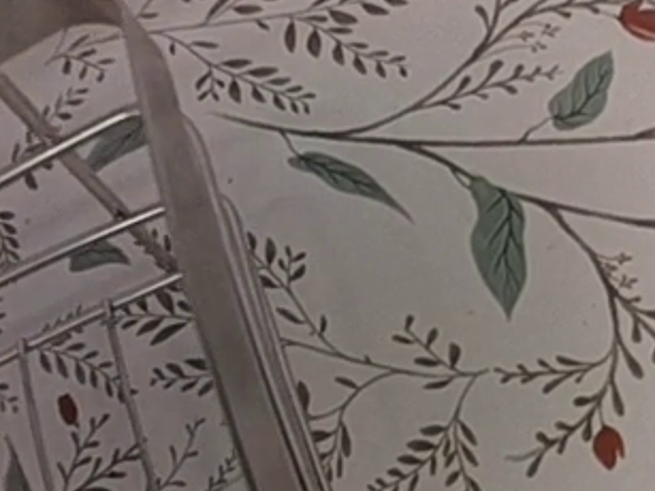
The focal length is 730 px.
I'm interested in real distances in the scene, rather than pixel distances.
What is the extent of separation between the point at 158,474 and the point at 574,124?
15.4 centimetres

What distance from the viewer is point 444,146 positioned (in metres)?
0.206

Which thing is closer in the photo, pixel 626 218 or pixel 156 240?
pixel 626 218

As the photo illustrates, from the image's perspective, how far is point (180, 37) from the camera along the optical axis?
246 mm

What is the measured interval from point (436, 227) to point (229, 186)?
0.064m

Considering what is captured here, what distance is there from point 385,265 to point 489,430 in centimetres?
5.3

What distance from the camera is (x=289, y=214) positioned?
0.691 ft

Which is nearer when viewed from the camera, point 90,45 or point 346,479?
point 346,479

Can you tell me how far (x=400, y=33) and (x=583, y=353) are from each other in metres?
0.114

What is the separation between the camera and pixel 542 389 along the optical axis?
176mm

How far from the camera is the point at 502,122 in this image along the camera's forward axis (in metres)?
0.204

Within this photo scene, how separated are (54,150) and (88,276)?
0.166 feet

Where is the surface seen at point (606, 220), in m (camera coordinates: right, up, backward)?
(0.075, 0.007, -0.187)

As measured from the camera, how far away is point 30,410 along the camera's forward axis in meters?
0.212

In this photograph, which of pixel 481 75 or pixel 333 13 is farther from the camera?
pixel 333 13

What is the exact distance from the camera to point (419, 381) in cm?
18.5

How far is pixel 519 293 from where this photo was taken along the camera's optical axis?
186mm

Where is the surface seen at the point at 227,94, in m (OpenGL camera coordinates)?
(-0.033, 0.048, -0.231)

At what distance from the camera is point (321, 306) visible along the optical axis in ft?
0.652

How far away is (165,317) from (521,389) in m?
0.103

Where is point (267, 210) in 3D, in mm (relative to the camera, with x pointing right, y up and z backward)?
(-17, 10, -213)

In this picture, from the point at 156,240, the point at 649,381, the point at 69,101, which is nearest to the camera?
the point at 649,381

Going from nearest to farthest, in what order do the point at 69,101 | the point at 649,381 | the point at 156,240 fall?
the point at 649,381, the point at 156,240, the point at 69,101
